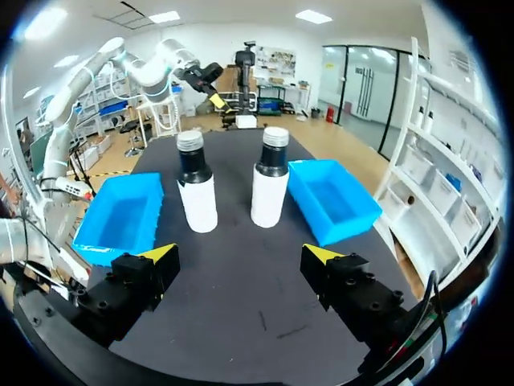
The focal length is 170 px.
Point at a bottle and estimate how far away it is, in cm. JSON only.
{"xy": [270, 170], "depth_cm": 27.8}
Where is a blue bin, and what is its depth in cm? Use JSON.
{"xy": [338, 208], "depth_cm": 40.1}
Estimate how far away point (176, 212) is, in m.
0.370
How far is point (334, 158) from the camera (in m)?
2.318
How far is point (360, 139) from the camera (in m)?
3.176
